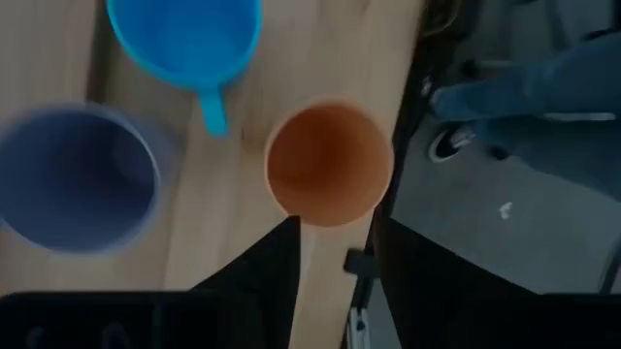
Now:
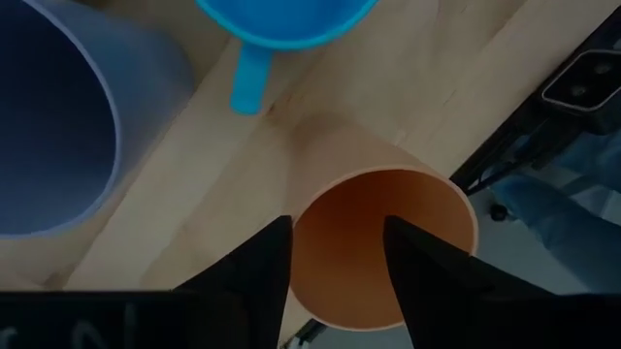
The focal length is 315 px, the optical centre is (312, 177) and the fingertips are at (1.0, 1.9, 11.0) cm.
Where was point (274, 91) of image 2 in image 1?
[238, 122]
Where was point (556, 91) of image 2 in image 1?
[428, 25]
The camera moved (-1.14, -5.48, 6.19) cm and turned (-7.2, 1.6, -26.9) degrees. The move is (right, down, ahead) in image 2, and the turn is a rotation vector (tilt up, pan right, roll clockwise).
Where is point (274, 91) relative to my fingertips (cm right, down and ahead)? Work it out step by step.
Same point in image 1: (238, 122)
Lens distortion: small
Corrected for the turn = (238, 122) rotated by (7.2, -1.6, 26.9) degrees = (270, 50)
Parallax in y = 50 - 91 = -41 px
Pixels from centre = 50 - 177 = -127 px
Depth = (focal length · move down - pixels from centre · move ahead) / parallax = (315 · (-5.48) - (-127) · 6.19) / (-41) = (-1726.2 - (-786.13)) / (-41) = -940.07 / (-41) = 22.9 cm
Right of the camera = (x - centre x) · depth / focal length = (274 - 312) · 22.9 / 315 = -2.8 cm
Down from the camera = (y - centre y) · depth / focal length = (91 - 177) · 22.9 / 315 = -6.3 cm
Offset = (right, down, depth) - fingertips = (-2.8, -6.3, 22.9) - (1.0, 1.9, 11.0) = (-3.8, -8.2, 11.9) cm
Is that point where the fingertips would close? no
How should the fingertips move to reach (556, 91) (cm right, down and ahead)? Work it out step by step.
Same point in image 1: (428, 25)
Lens distortion: small
Corrected for the turn = (428, 25) rotated by (7.2, -1.6, 26.9) degrees = (493, 49)
Parallax in x = 493 - 556 = -63 px
Pixels from centre = 493 - 312 = 181 px
Depth = (focal length · move right - pixels from centre · move ahead) / parallax = (315 · (-1.14) - 181 · 6.19) / (-63) = (-359.1 - 1120.39) / (-63) = -1479.49 / (-63) = 23.5 cm
Right of the camera ≈ 18.4 cm
Down from the camera ≈ -6.5 cm
Offset = (right, down, depth) - fingertips = (18.4, -6.5, 23.5) - (1.0, 1.9, 11.0) = (17.4, -8.4, 12.5) cm
Is that point where the fingertips would close? no
